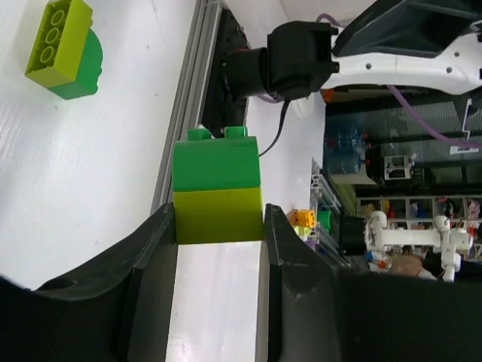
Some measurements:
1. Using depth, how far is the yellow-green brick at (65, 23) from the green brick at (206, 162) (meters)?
0.197m
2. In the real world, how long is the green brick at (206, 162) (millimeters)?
31mm
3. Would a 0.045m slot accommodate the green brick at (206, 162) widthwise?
yes
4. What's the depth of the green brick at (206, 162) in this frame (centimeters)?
14.0cm
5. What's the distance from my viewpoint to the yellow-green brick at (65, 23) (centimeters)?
26.9cm
